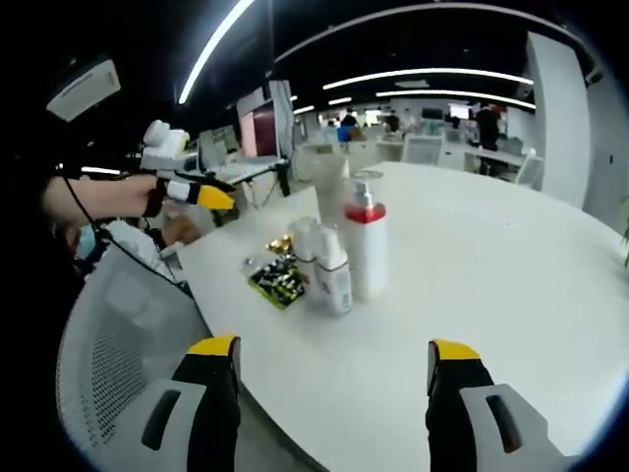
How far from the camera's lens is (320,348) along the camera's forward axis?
21.6cm

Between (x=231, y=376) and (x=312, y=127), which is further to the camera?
(x=312, y=127)

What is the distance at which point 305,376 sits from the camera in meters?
0.187

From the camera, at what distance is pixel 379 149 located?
7.936 feet

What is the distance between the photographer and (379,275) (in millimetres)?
250

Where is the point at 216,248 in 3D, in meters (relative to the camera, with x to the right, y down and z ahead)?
(-0.278, 0.012, 0.474)

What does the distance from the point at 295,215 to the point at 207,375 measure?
1.708ft

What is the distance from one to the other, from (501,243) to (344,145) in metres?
2.850

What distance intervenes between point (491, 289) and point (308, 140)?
12.637 ft

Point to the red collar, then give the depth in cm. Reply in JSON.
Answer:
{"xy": [366, 212], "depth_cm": 21.0}

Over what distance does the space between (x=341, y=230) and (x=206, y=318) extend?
0.804ft

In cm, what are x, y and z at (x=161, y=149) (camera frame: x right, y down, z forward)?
(-23.6, -13.4, 20.4)

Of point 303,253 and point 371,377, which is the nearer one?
point 371,377

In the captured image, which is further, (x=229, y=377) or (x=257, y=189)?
(x=257, y=189)

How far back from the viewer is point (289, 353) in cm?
21.3

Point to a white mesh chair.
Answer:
(124, 344)

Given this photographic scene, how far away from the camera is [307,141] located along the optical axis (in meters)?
3.498

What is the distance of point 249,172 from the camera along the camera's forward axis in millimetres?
670

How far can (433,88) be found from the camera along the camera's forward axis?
3.403 metres
